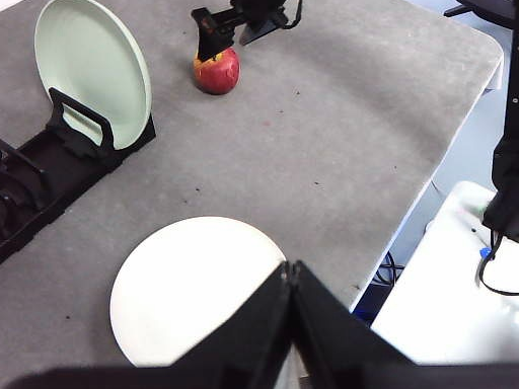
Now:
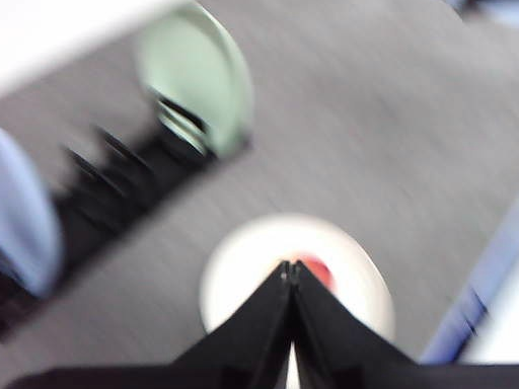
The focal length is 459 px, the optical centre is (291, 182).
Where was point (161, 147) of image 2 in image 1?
[62, 146]
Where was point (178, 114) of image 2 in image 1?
[78, 112]
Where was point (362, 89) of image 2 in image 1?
[274, 75]
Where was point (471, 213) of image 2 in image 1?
[379, 201]
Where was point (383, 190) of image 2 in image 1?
[296, 182]
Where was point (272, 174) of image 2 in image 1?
[183, 170]
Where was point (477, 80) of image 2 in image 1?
[385, 64]
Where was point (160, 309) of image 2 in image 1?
[67, 323]
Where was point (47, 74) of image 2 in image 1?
out of view
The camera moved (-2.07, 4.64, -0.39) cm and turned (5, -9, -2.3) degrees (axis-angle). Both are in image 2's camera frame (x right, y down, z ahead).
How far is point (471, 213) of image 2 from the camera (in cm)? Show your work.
Match in image 1: (379, 201)
Lens distortion: small
Corrected for the turn = (379, 201) rotated by (-5, 9, 2.3) degrees = (456, 248)
Disparity in y = 248 - 213 = 35 px
Pixels from centre = 248 - 182 = 66 px
Depth = (focal length * move down - pixels from centre * move ahead) / disparity = (459 * 4.64 - 66 * (-0.39)) / 35 = (2129.76 - (-25.74)) / 35 = 2155.5 / 35 = 61.6 cm
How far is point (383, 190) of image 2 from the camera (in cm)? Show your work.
Match in image 1: (296, 182)
Lens distortion: small
Corrected for the turn = (296, 182) rotated by (-5, 9, 2.3) degrees = (368, 224)
Disparity in y = 224 - 190 = 34 px
Pixels from centre = 224 - 182 = 42 px
Depth = (focal length * move down - pixels from centre * move ahead) / disparity = (459 * 4.64 - 42 * (-0.39)) / 34 = (2129.76 - (-16.38)) / 34 = 2146.14 / 34 = 63.1 cm
